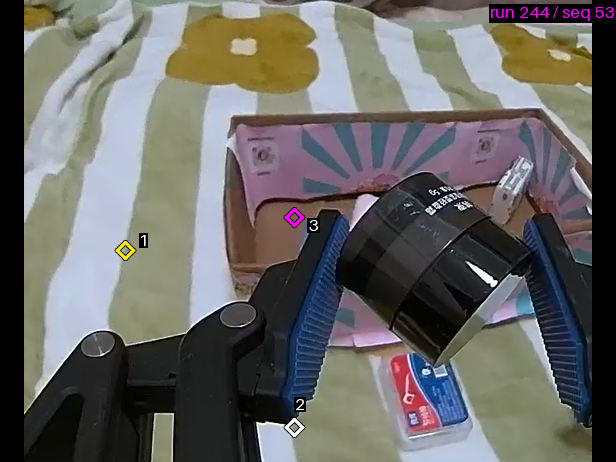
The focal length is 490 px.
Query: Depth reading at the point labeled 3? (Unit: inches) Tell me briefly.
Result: The point labeled 3 sits about 19.0 inches away.
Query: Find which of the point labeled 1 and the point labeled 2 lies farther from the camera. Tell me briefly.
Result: The point labeled 1 is deeper.
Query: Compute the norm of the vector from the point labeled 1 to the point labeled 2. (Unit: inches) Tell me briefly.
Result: The distance is about 9.0 inches.
